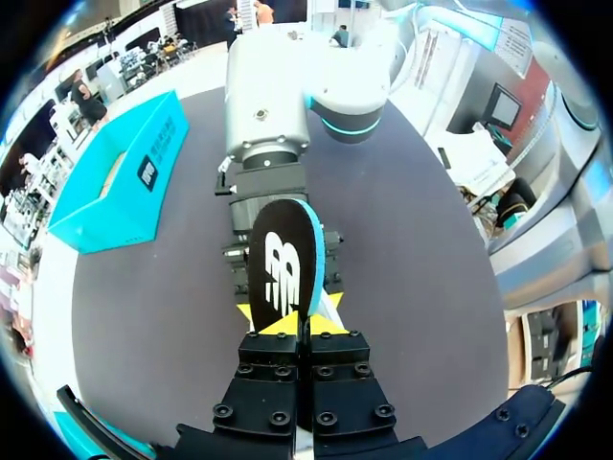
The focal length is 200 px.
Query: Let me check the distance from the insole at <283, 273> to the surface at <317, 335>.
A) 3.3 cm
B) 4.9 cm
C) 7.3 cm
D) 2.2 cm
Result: B
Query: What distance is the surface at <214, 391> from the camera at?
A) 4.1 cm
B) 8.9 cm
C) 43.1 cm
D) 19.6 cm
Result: D
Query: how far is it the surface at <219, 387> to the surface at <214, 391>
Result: 1.3 cm
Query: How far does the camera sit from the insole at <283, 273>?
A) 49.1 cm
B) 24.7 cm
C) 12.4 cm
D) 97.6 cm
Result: C
